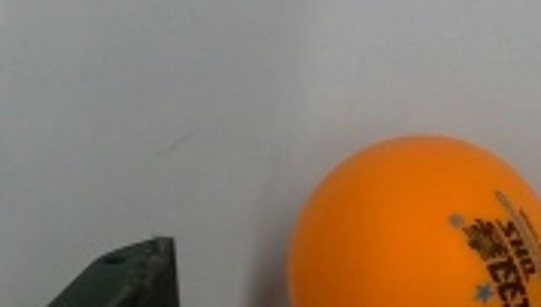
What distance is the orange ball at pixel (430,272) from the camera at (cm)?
7.9 centimeters.
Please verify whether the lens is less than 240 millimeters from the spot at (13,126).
Yes.
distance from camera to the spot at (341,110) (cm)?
12.9 centimeters.
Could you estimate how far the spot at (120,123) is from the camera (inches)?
5.5 inches.
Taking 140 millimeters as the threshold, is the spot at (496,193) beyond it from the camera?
No.
